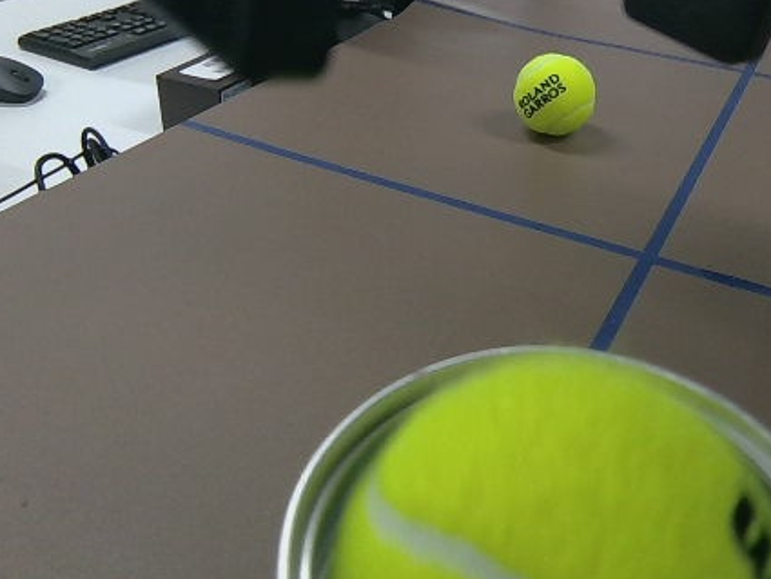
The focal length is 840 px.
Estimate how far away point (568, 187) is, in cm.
63.9
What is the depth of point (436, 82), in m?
0.808
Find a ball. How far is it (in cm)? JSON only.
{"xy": [556, 84], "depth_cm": 68.3}
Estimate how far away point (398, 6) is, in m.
1.182
